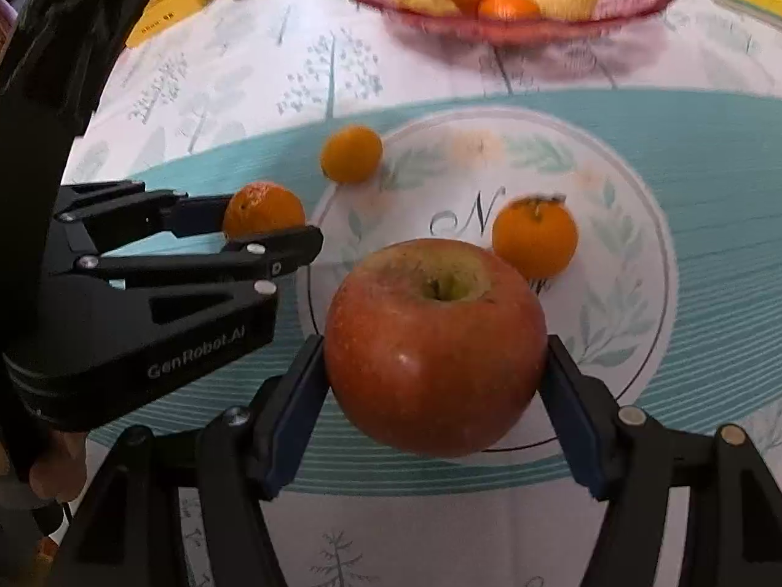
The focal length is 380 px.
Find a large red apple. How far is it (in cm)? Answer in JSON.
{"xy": [436, 335], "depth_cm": 8.4}
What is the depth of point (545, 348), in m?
0.099
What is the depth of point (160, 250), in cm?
21.6
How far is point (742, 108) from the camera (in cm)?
21.9
